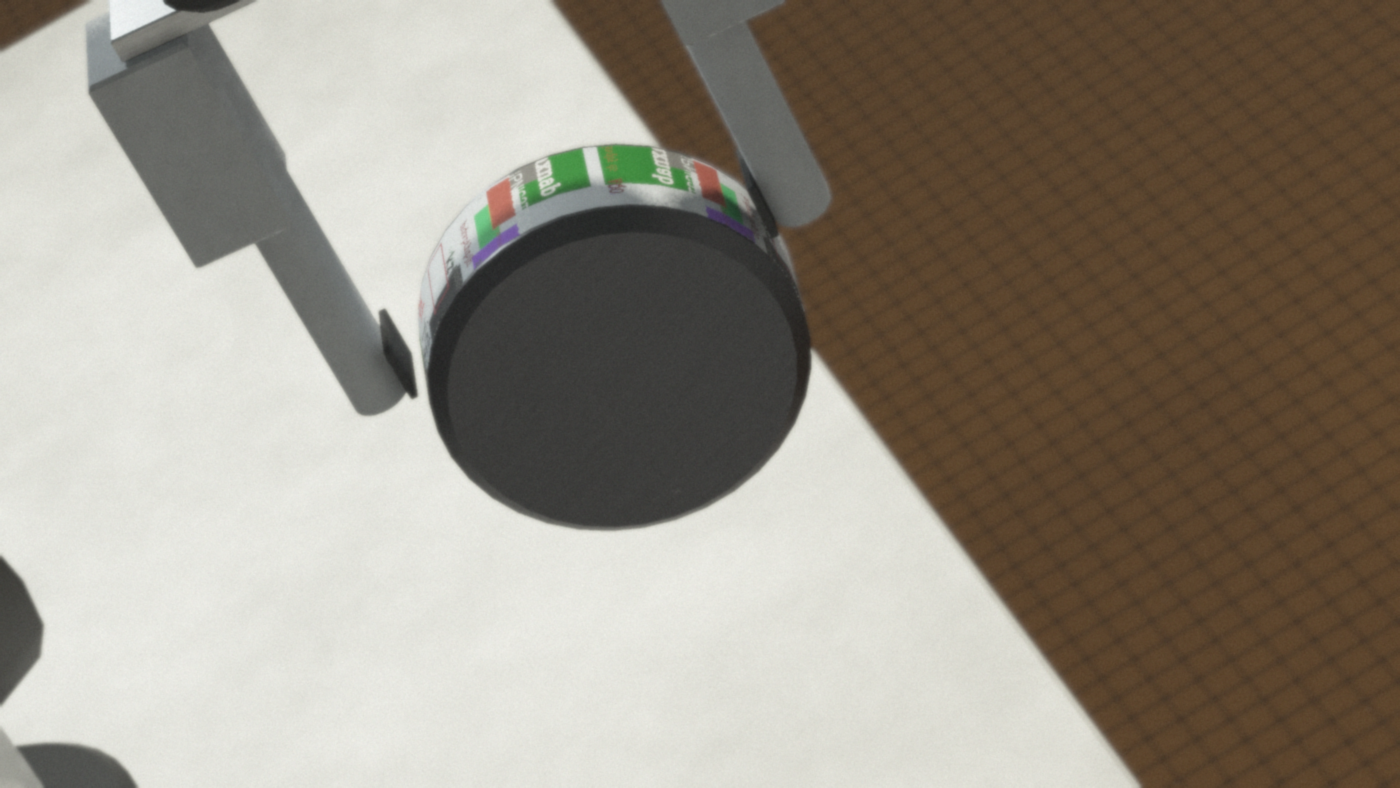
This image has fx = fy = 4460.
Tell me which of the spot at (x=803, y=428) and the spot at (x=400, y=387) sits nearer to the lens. the spot at (x=400, y=387)
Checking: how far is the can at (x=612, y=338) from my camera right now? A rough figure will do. 967 mm
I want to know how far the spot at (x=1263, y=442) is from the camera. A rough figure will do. 2872 mm
